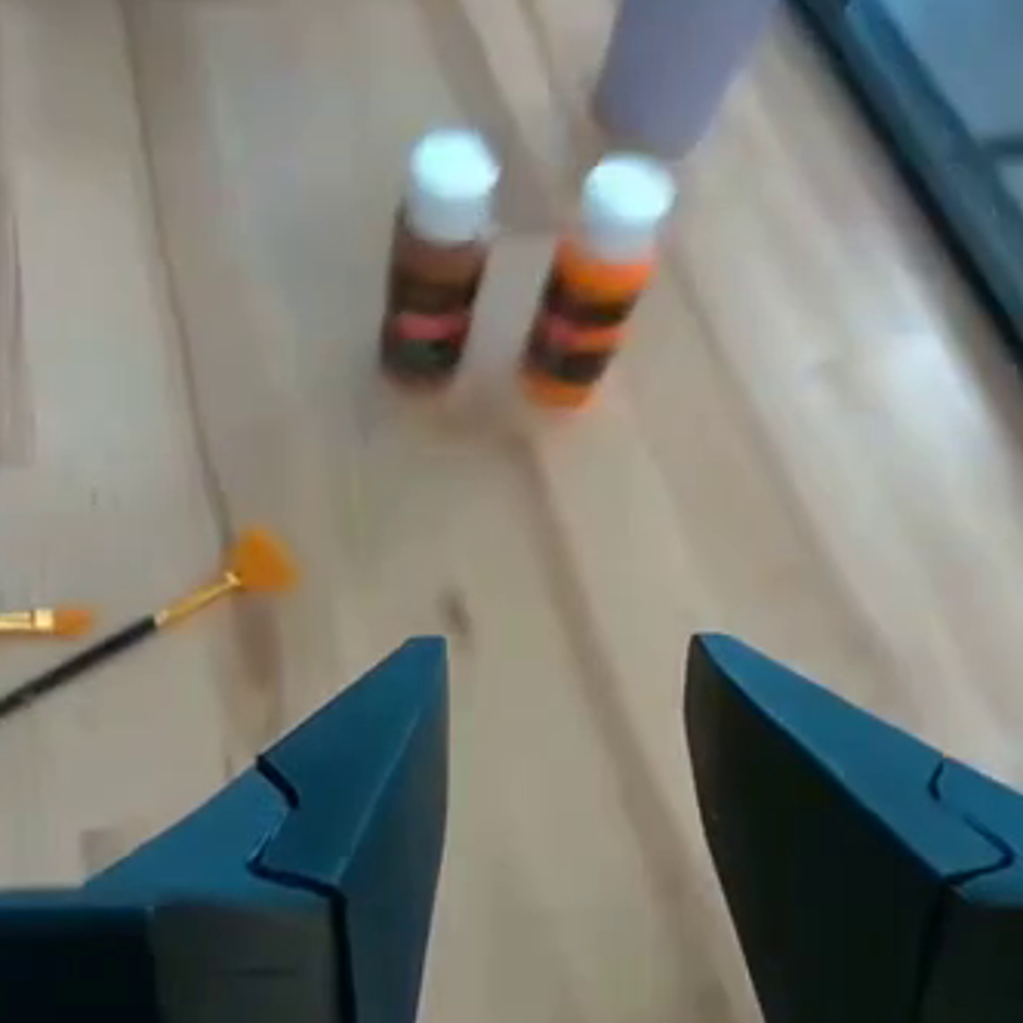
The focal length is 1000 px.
Does the orange bottle @ (605, 257) stay within the width that fits between gripper fingers opened to 2 in? (yes/no)
Answer: Yes
To place the paintbrush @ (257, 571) at the orange bottle @ (605, 257), would a person move it down or up in the picture?
Answer: Up
Which side is the paintbrush on compared to the purple bottle @ (667, 35) in the image, right or left?
Answer: Left
Which horizontal direction in the frame leads the paintbrush to the orange bottle @ (605, 257)?
Answer: Right
In the wrist camera image, which vertical direction is the paintbrush from the purple bottle @ (667, 35)? Reply with down or up.
Answer: Down
